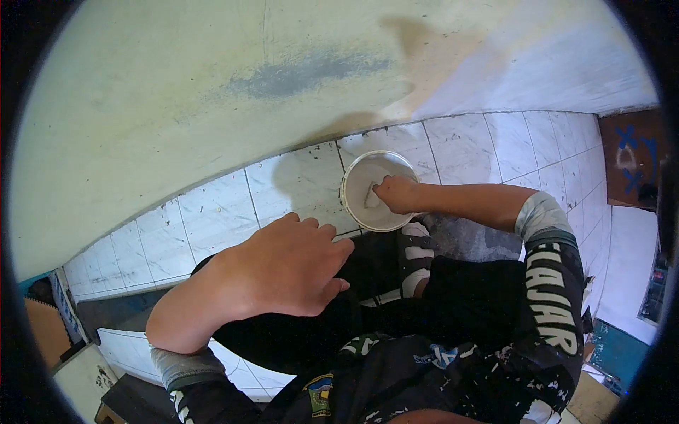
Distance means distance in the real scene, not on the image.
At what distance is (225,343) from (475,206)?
441mm

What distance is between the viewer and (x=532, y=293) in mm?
146

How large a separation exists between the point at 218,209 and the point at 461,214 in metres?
0.680

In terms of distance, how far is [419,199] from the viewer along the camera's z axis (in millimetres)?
380

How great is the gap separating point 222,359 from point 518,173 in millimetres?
1527

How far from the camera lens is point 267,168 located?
0.634 metres

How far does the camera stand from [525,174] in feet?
2.332

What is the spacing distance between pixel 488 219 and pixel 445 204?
0.264 feet

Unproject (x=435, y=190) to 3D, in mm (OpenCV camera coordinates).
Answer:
(158, -36, 352)

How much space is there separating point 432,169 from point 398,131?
6.46 inches

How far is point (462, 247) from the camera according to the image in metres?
0.661

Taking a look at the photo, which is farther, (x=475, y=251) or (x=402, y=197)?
(x=475, y=251)

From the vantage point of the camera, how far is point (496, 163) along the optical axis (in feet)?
2.279

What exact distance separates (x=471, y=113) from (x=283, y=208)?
2.520 feet

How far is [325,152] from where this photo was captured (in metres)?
0.640

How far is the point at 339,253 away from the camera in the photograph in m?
0.202

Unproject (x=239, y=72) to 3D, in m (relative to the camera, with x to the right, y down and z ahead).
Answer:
(-0.122, -0.162, 0.194)

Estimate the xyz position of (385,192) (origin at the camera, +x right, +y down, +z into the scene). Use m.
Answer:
(0.086, -0.038, 0.445)

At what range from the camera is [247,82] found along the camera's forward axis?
220 millimetres
